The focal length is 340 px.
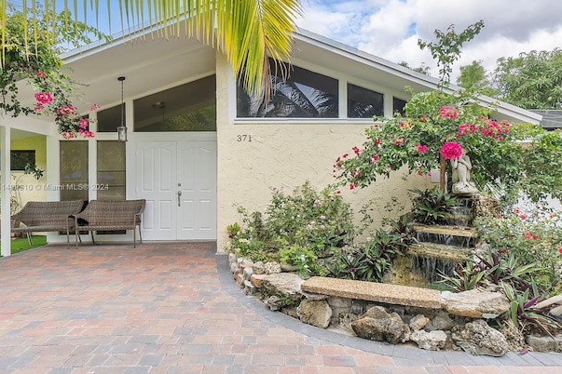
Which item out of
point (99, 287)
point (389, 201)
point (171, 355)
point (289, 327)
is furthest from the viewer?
point (389, 201)

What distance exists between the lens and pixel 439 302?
281cm

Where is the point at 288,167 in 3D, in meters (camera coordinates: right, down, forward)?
(0.14, -0.34, 6.01)

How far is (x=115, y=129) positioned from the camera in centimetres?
743

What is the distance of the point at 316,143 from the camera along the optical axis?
6.01 m

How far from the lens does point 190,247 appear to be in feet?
22.2

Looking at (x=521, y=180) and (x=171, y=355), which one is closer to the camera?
(x=171, y=355)

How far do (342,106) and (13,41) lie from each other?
182 inches

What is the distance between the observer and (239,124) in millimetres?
6020

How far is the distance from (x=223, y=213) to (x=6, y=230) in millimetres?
3843

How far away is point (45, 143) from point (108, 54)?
14.3 feet

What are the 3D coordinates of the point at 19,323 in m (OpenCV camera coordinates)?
(-2.45, 1.28, 3.21)

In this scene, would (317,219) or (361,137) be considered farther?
(361,137)

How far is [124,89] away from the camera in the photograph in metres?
6.93

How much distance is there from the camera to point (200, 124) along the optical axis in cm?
757

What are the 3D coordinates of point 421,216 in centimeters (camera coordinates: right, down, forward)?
(199, 41, 472)

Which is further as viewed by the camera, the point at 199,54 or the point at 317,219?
the point at 199,54

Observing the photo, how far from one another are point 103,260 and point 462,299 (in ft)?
17.8

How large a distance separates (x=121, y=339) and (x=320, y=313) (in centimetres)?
175

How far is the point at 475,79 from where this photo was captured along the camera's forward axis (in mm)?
19201

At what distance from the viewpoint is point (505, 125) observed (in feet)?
14.0

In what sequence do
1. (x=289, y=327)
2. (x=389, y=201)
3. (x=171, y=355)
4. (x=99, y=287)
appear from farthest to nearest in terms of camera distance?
(x=389, y=201) > (x=99, y=287) > (x=289, y=327) > (x=171, y=355)

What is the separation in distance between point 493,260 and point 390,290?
1.21 metres
